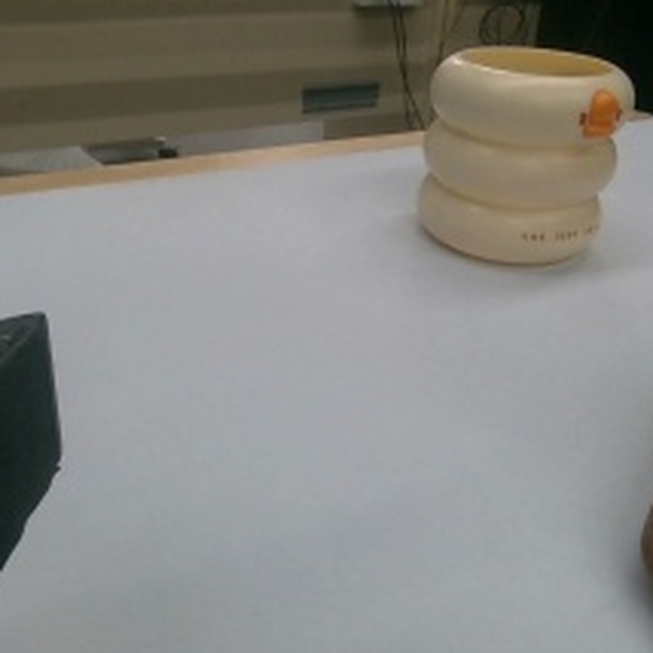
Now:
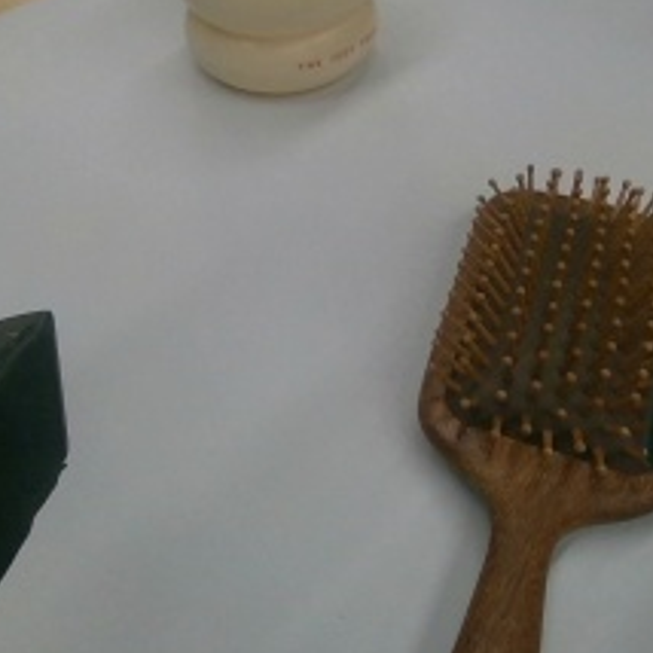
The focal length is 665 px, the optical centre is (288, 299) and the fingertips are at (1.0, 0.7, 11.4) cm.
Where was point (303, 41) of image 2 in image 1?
[531, 216]
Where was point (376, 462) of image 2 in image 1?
[579, 596]
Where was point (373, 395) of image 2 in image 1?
[576, 528]
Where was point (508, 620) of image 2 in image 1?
out of view
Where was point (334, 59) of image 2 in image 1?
[557, 237]
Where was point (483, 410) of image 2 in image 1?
out of view
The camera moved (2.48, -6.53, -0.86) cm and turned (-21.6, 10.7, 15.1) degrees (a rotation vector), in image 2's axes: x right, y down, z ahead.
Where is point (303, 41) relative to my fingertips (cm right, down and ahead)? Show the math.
Match in image 1: (531, 216)
Lens distortion: small
With the camera's turn undone = (531, 216) rotated by (21.6, -10.7, -15.1) degrees = (355, -105)
Parallax in y = -105 - 41 = -146 px
Pixels from centre = -105 - 299 = -404 px
Depth = (focal length * move down - pixels from centre * move ahead) / parallax = (665 * (-6.53) - (-404) * (-0.86)) / (-146) = (-4342.45 - 347.44) / (-146) = -4689.89 / (-146) = 32.1 cm
Right of the camera = (x - centre x) * depth / focal length = (303 - 288) * 32.1 / 665 = 0.7 cm
Down from the camera = (y - centre y) * depth / focal length = (41 - 299) * 32.1 / 665 = -12.5 cm
Offset = (right, down, depth) - fingertips = (0.7, -12.5, 32.1) - (1.0, 0.7, 11.4) = (-0.3, -13.2, 20.7) cm
Between the fingers? no
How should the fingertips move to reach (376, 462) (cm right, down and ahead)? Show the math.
Match in image 1: (579, 596)
Lens distortion: small
With the camera's turn undone = (579, 596) rotated by (21.6, -10.7, -15.1) degrees = (454, 262)
Parallax in y = 262 - 462 = -200 px
Pixels from centre = 262 - 299 = -37 px
Depth = (focal length * move down - pixels from centre * move ahead) / parallax = (665 * (-6.53) - (-37) * (-0.86)) / (-200) = (-4342.45 - 31.82) / (-200) = -4374.27 / (-200) = 21.9 cm
Right of the camera = (x - centre x) * depth / focal length = (376 - 288) * 21.9 / 665 = 2.9 cm
Down from the camera = (y - centre y) * depth / focal length = (462 - 299) * 21.9 / 665 = 5.4 cm
Offset = (right, down, depth) - fingertips = (2.9, 5.4, 21.9) - (1.0, 0.7, 11.4) = (1.9, 4.7, 10.5) cm
Between the fingers? no
